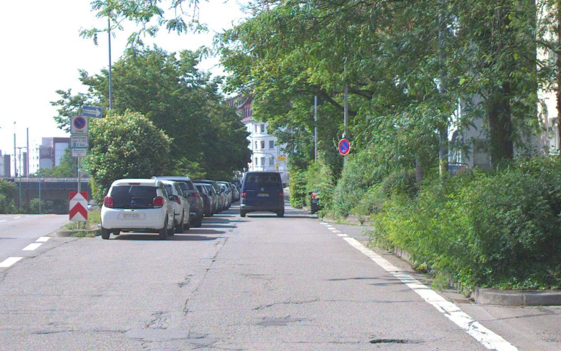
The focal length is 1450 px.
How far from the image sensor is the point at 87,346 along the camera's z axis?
12711mm

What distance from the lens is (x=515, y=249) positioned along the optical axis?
17.7m

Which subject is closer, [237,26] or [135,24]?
[135,24]

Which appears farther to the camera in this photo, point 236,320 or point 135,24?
point 135,24

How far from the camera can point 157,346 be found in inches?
500

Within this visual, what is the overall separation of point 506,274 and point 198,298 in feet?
12.4

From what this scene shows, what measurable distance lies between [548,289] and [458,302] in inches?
45.2

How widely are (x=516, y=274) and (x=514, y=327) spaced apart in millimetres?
3336

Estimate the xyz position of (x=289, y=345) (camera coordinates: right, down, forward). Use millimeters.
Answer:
(81, 1495, 12822)

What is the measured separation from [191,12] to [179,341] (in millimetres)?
11977

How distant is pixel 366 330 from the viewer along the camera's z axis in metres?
14.1

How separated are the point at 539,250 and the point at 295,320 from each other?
13.5 feet

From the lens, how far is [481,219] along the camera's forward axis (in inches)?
695

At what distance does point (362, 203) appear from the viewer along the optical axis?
51452 millimetres

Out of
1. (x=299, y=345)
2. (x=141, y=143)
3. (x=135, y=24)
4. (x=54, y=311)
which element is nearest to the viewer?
(x=299, y=345)

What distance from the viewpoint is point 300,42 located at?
89.2ft

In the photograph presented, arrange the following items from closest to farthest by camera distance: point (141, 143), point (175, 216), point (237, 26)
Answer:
point (237, 26) < point (175, 216) < point (141, 143)

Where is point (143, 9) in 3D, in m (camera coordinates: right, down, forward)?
(-2.11, -2.53, 22.39)

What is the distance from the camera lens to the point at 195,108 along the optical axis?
235 feet

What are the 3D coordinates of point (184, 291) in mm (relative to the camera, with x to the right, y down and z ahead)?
(-1217, 1471, 18421)

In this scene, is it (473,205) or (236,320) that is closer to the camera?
(236,320)

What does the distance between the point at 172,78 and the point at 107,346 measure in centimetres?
5953

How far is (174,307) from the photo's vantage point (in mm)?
16508
